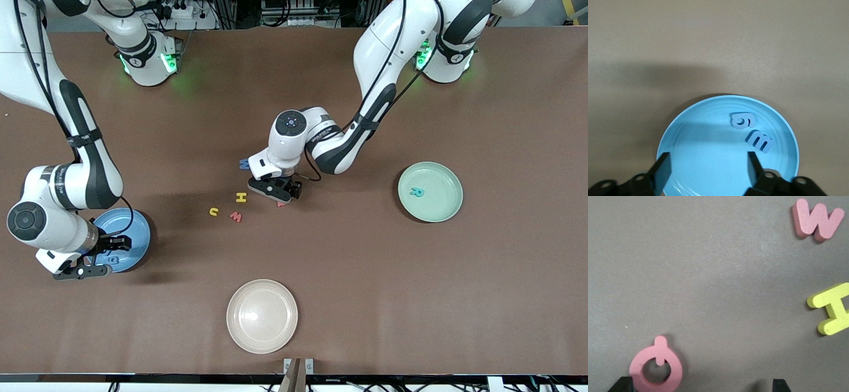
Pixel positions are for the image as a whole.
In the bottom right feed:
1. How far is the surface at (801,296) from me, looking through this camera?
17.0 cm.
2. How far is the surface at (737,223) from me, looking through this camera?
16.8 cm.
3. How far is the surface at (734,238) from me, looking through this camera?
16.7 cm.
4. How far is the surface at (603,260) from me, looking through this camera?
15.5 cm.
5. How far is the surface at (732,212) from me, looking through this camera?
16.9 cm.
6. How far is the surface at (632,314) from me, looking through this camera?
15.5 cm.
